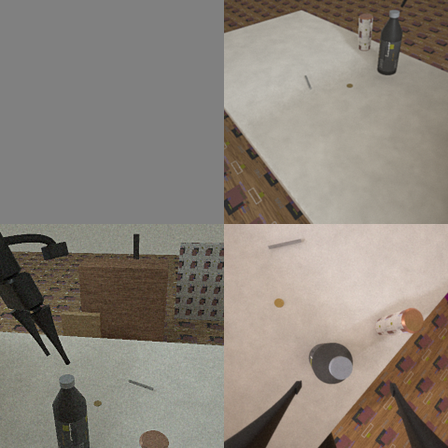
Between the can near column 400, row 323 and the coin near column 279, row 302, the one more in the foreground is the can.
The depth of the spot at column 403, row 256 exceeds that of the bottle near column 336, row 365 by 264 mm.
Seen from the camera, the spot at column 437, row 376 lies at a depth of 1353 mm.
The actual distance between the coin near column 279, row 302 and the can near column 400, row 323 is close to 280 mm.
